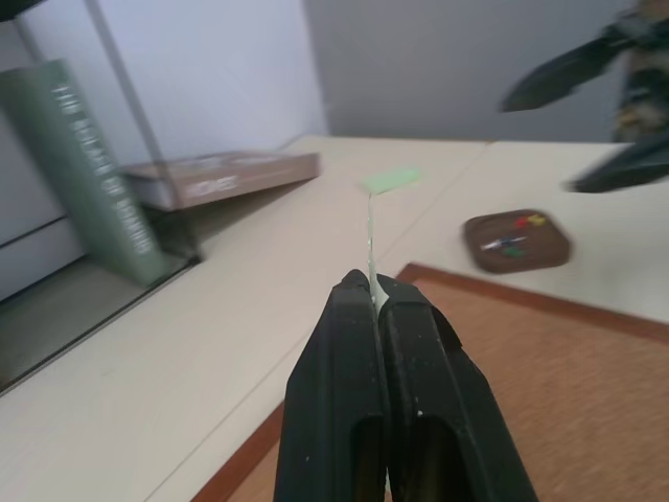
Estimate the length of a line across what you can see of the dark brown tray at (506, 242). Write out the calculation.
True size ≈ 9.4 cm
Opposite edges: (467, 248), (565, 234)
Size in the image = √((565 − 467)² + (248 − 234)²) = 99 px
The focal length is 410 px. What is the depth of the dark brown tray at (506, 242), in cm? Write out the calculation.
Depth = focal length × true size / size in the image = 410 × 9.4 / 99 = 38.9 cm
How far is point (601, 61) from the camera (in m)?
0.255
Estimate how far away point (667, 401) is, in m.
0.236
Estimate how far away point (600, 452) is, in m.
0.219
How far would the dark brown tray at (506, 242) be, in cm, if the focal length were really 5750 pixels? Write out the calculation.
Depth = focal length × true size / size in the image = 5750 × 9.4 / 99 = 546.0 cm
